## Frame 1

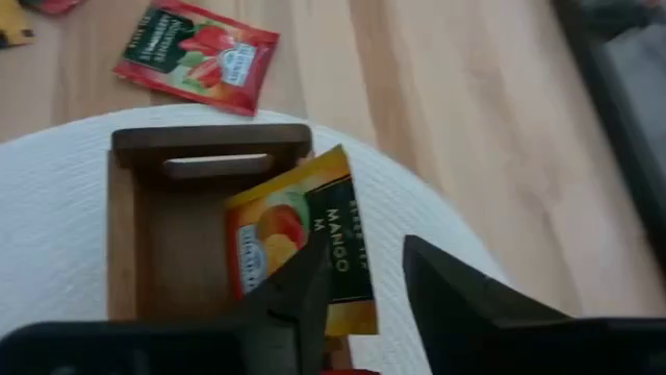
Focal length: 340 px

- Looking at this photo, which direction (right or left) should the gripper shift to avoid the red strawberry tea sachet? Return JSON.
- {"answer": "right"}
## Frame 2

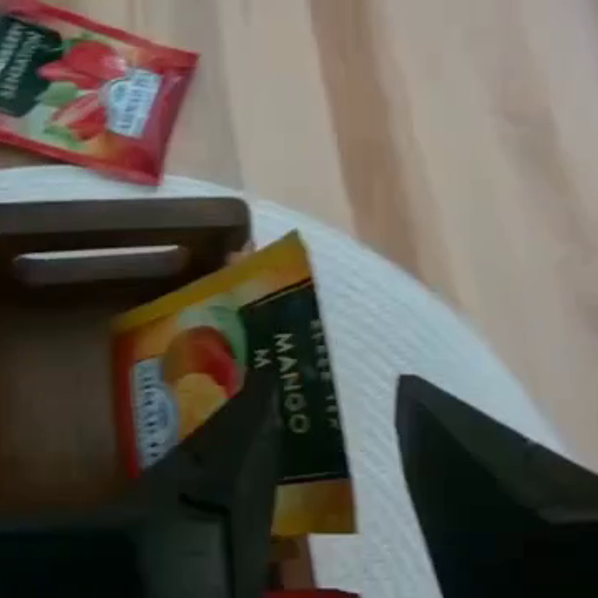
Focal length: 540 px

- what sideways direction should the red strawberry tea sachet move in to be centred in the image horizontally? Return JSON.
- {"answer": "right"}
